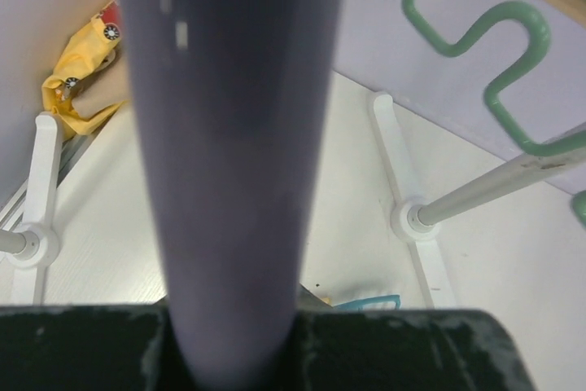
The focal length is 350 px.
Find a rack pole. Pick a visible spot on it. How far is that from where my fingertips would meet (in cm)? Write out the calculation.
Where the fingertips would meet: pixel (241, 240), depth ≈ 14.9 cm
Rack pole: pixel (529, 169), depth ≈ 25.0 cm
Ahead = object depth − fingertip depth = 25.0 − 14.9 = 10.1 cm
Right of the fingertips ≈ 20.5 cm
Down from the fingertips ≈ -3.8 cm
Straight-line distance = √(ahead² + right² + down²) = √(10.1² + 20.5² + (-3.8)²) = 23.2 cm
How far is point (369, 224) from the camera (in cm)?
47.2
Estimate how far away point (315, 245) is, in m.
0.466
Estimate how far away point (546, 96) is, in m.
0.385
